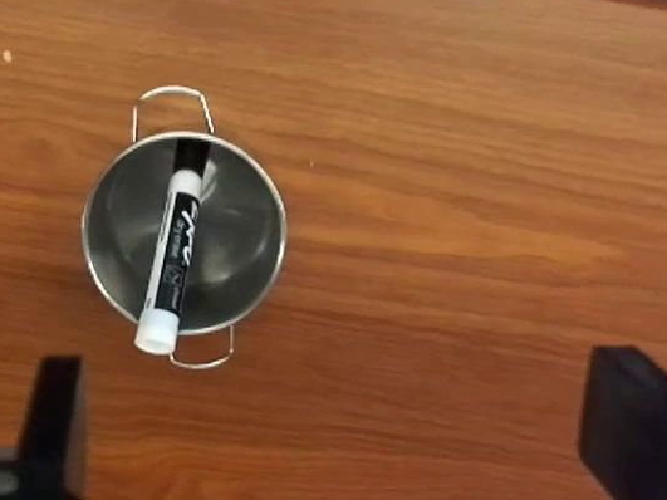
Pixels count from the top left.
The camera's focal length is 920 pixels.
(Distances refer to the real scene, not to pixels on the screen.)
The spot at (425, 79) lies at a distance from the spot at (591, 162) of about 0.10 metres.
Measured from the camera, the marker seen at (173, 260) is 0.40 metres away.
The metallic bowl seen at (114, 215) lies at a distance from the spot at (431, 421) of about 0.22 metres.
